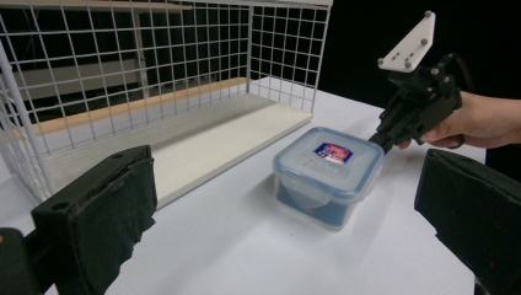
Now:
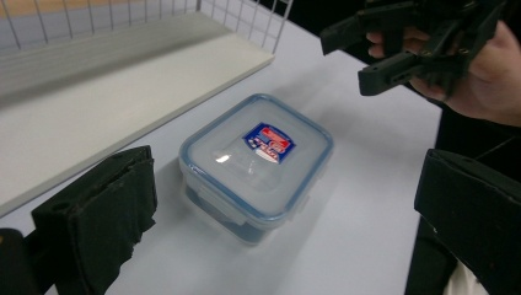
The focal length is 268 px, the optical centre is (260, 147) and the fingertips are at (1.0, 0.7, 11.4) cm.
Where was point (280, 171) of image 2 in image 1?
[347, 168]
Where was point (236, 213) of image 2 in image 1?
[322, 193]
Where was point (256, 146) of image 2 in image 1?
[324, 155]
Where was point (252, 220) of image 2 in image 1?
[335, 197]
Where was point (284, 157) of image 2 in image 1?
[347, 160]
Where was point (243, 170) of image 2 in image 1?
[320, 168]
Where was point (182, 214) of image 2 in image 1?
[275, 213]
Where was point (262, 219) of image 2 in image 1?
[342, 194]
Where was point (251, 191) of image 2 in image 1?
[330, 179]
